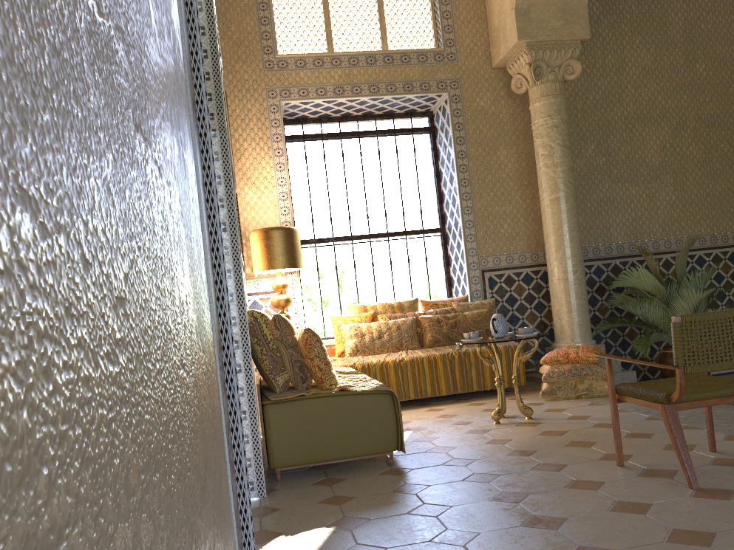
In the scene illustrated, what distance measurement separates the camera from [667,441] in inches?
231

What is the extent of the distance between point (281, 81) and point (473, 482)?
25.2 ft

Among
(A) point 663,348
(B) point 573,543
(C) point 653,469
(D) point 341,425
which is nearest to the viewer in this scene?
(B) point 573,543

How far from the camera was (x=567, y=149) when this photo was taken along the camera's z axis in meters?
10.5

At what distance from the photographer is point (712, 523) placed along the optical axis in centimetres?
381

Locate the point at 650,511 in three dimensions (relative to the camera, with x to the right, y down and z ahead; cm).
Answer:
(180, 151, 410)

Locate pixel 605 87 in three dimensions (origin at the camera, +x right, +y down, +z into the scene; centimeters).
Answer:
(418, -329, 1168)

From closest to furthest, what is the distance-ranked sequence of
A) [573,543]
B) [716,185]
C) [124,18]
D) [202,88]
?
1. [124,18]
2. [202,88]
3. [573,543]
4. [716,185]

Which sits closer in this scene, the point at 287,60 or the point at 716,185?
the point at 287,60

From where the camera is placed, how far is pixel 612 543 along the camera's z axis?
3659mm

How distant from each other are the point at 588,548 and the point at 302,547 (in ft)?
5.73

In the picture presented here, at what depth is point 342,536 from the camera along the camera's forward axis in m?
4.25

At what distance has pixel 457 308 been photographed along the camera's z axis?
10.5 metres

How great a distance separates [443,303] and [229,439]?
902 centimetres

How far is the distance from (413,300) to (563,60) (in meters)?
4.45

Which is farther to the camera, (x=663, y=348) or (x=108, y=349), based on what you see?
(x=663, y=348)

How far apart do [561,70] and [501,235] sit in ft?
9.02

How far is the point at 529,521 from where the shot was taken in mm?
4156

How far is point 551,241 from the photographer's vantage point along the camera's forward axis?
34.5 feet

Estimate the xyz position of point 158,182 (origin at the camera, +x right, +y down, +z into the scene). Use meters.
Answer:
(-0.31, -0.14, 0.97)

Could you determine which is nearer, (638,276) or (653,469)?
(653,469)

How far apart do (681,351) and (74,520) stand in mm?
4791

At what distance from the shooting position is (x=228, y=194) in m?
5.49
